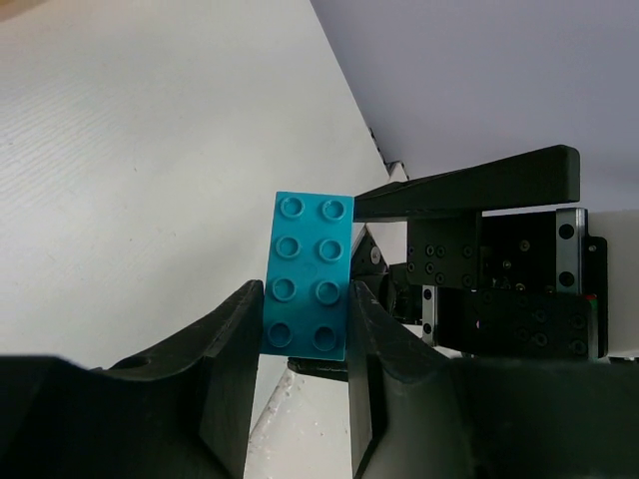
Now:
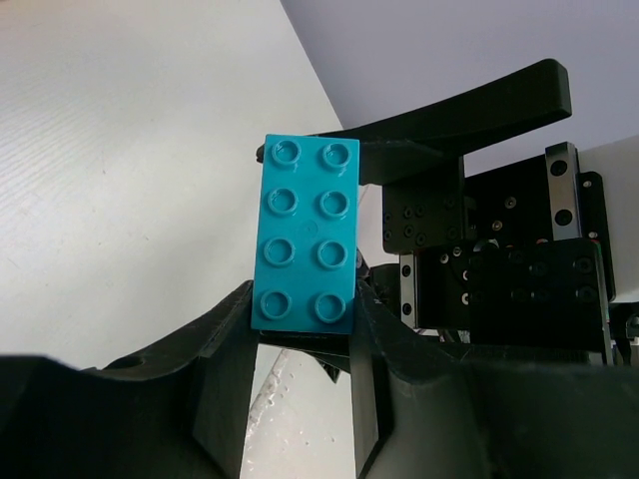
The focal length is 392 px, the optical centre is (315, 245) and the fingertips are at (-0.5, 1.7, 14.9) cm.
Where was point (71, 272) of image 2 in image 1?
[104, 267]
